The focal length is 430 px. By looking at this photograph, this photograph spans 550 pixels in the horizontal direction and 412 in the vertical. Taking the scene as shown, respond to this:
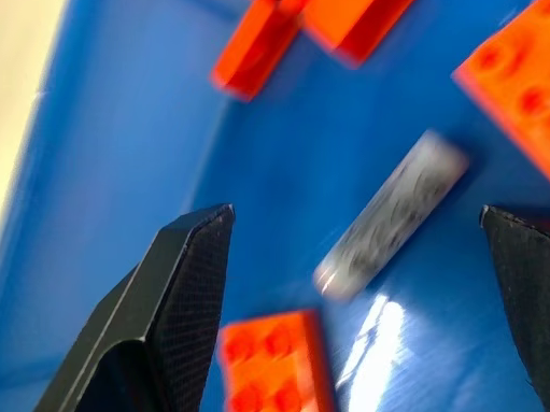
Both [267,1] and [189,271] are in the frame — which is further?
[267,1]

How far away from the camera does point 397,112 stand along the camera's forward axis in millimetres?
116

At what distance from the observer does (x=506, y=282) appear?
8.3cm

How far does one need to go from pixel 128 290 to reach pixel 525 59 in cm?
8.8

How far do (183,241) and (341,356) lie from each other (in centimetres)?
6.6

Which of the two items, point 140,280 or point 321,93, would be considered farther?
point 321,93

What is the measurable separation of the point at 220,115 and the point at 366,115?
0.062 metres

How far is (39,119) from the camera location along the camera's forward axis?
0.121m

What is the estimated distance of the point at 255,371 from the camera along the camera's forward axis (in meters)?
0.122

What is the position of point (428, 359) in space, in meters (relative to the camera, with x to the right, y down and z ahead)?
(0.038, 0.038, 0.104)

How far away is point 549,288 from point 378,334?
50 millimetres

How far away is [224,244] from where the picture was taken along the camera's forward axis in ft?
0.301

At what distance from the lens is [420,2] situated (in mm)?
114

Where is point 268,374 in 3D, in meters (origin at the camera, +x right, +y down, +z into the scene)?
(-0.002, 0.047, 0.120)

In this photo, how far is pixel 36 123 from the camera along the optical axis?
0.121m

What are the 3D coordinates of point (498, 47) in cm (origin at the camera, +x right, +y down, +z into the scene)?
(4.8, -3.4, 8.7)

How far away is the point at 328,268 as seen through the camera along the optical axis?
11.7 cm

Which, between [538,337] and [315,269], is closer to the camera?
[538,337]

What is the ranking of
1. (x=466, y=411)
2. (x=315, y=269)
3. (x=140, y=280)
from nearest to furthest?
1. (x=140, y=280)
2. (x=466, y=411)
3. (x=315, y=269)

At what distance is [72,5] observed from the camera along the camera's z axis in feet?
0.395

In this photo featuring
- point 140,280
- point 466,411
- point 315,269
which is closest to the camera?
point 140,280

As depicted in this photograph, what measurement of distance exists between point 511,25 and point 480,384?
0.080 m

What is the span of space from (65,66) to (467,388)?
0.448 ft
